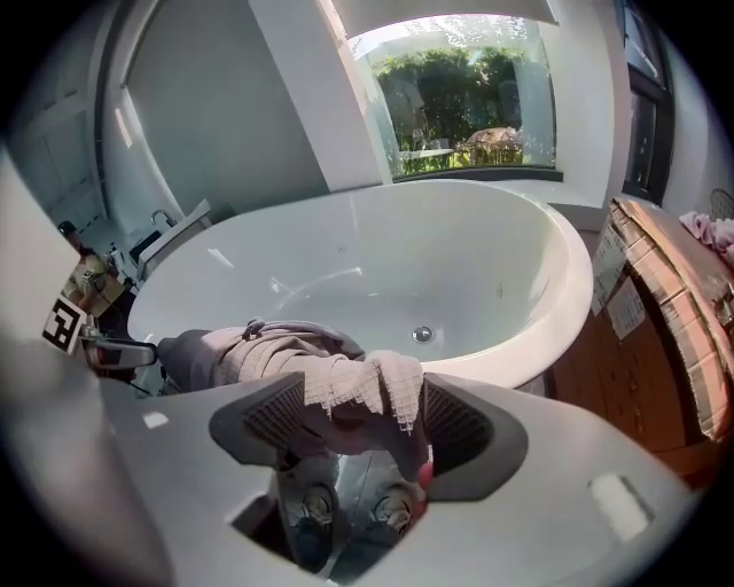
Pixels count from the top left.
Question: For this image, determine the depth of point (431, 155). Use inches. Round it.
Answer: 27 inches

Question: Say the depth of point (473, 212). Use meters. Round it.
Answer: 0.37 meters

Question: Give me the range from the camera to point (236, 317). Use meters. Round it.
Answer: 0.73 meters

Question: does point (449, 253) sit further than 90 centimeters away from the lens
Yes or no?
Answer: No

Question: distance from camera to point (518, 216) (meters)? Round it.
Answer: 0.26 meters

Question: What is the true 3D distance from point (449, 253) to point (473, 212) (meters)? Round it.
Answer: 0.14 meters

